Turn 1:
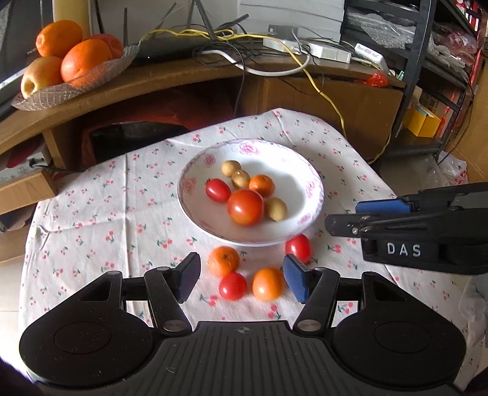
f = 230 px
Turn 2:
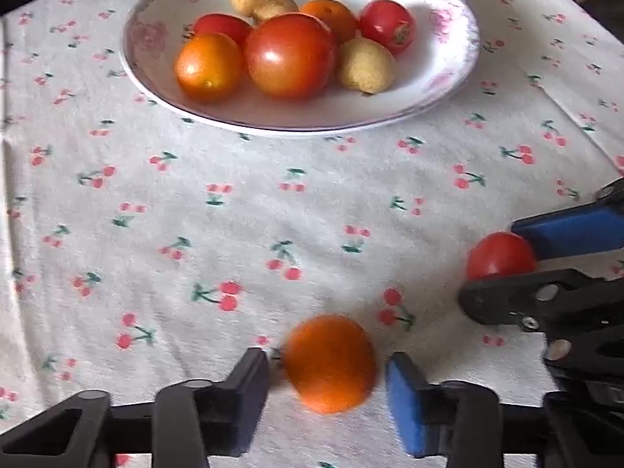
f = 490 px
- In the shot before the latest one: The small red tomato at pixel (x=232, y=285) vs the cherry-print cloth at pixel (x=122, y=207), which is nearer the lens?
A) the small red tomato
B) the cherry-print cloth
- A
